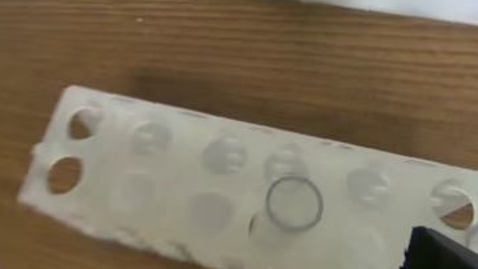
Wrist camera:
Q1. Is the test tube less than 4 inches from the gripper's fingertips?
(1) Yes
(2) No
A1. 1

Q2. How far is the rack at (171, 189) from me, looking through this camera?
(1) 7 inches
(2) 5 inches
A2. 1

Q3. Is the rack leftwards compared to the claw?
(1) No
(2) Yes
A3. 2

